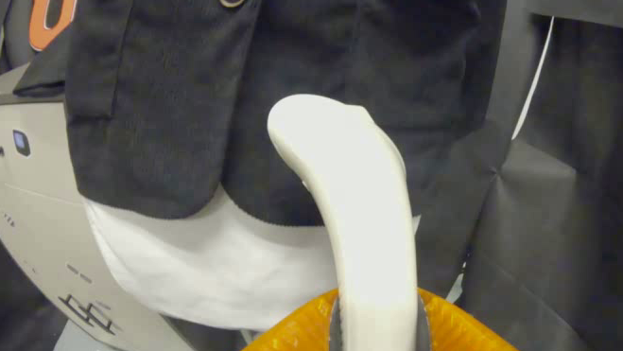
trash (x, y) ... not in frame
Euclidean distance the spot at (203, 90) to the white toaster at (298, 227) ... not found
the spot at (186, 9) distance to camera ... 18.2cm
